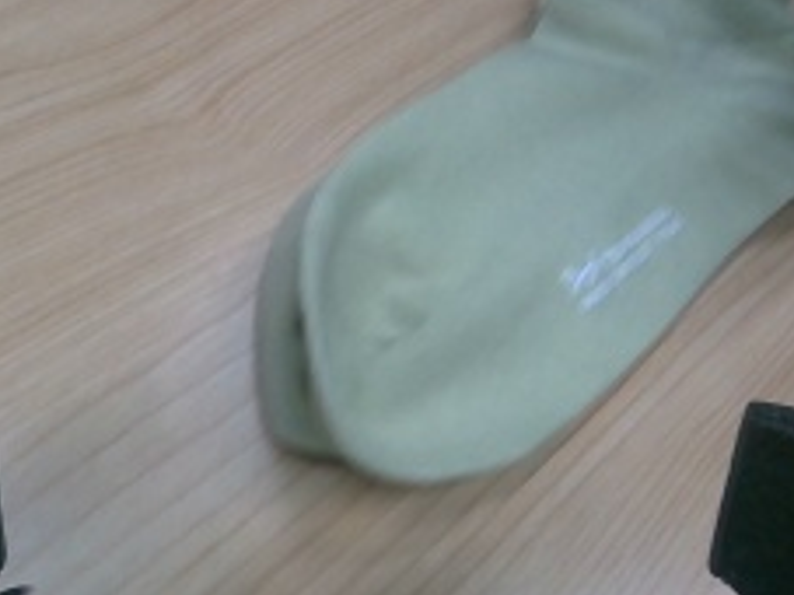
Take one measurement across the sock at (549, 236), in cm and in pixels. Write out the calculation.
Real span ≈ 7.8 cm
Endpoints: (430, 95), (646, 352)
Span in the image = √((646 - 430)² + (352 - 95)²) = 336 px
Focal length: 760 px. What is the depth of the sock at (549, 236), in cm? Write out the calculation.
Depth = focal length · real span / span in the image = 760 · 7.8 / 336 = 17.6 cm
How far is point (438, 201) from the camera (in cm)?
17.3
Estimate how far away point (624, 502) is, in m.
0.154
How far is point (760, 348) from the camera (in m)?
0.175
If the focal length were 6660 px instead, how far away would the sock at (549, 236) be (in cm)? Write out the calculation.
Depth = focal length · real span / span in the image = 6660 · 7.8 / 336 = 154.6 cm
